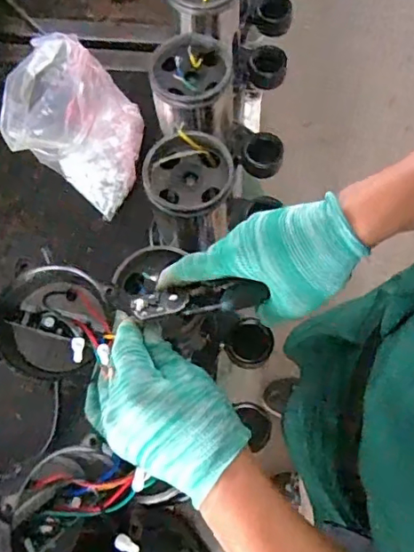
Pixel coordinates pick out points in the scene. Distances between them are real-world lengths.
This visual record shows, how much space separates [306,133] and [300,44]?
0.289 meters

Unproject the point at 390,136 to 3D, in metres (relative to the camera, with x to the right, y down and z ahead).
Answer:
(0.560, -0.426, 1.573)

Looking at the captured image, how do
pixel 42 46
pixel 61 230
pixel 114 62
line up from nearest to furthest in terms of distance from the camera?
1. pixel 42 46
2. pixel 61 230
3. pixel 114 62

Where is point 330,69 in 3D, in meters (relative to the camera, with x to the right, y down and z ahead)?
(0.385, -0.644, 1.606)

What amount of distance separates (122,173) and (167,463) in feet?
1.377

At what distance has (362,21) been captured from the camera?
1634mm

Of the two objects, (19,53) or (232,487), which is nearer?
(232,487)

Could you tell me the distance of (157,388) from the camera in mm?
372

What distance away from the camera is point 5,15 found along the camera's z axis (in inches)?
31.12

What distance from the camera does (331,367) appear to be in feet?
1.507

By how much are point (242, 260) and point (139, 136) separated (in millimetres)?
353

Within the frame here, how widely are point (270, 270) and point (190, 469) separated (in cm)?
15.8

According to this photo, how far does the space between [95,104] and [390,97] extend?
126.7 centimetres

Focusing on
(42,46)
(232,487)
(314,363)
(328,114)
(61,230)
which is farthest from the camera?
(328,114)

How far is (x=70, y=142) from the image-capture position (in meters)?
0.631

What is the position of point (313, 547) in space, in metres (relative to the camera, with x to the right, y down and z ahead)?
(0.070, 0.178, 0.350)

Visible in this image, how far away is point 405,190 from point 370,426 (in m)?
0.174

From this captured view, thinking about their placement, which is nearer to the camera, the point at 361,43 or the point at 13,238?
the point at 13,238

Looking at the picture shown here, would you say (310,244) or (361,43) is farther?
(361,43)

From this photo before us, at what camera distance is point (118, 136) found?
684 mm

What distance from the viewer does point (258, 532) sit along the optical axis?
0.347 metres

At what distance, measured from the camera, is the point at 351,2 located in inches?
64.94

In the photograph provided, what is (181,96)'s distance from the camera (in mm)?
539
